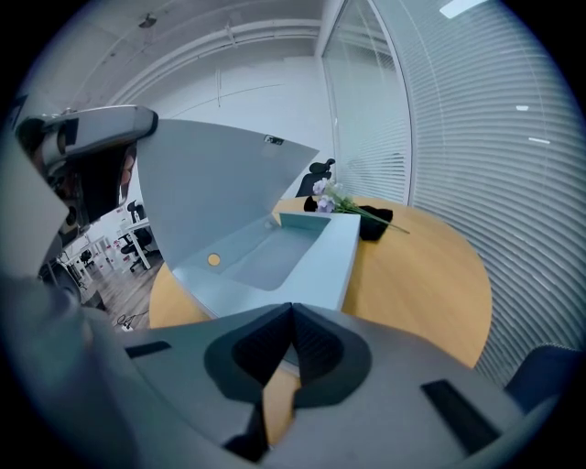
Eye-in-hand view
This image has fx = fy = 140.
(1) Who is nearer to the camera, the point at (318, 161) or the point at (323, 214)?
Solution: point at (323, 214)
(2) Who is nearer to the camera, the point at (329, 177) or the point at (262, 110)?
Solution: point at (329, 177)
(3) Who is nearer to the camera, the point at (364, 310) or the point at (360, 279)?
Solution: point at (364, 310)
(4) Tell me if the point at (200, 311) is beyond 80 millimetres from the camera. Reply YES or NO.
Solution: YES
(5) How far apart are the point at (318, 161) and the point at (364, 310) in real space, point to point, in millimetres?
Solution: 1711
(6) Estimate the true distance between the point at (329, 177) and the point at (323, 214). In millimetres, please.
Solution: 950
